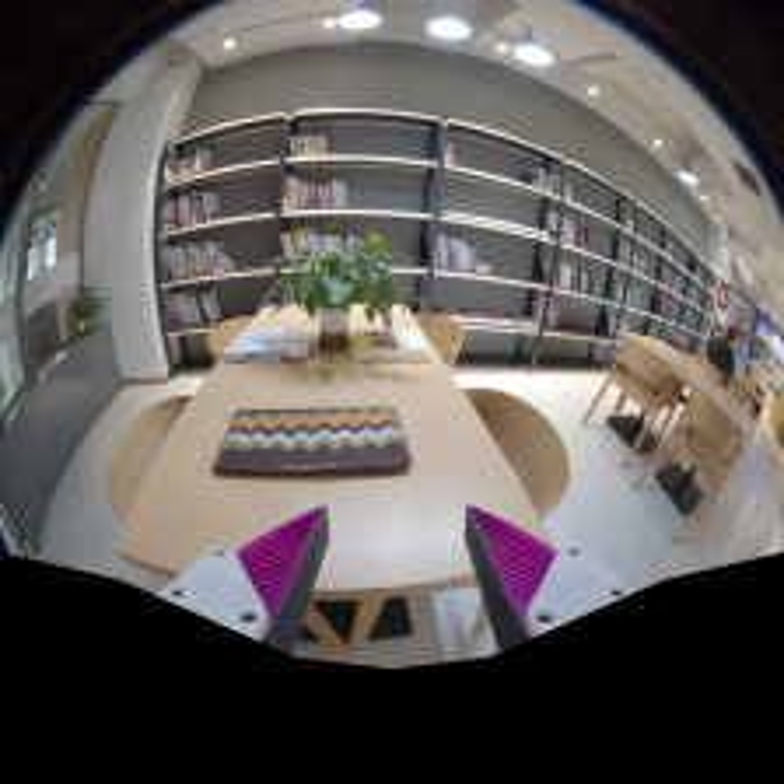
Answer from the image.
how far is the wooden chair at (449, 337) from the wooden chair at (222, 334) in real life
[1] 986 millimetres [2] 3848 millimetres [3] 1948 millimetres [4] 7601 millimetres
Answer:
1
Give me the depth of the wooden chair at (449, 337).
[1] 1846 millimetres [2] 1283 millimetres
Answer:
2
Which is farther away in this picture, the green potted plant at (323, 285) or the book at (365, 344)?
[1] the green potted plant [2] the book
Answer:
2
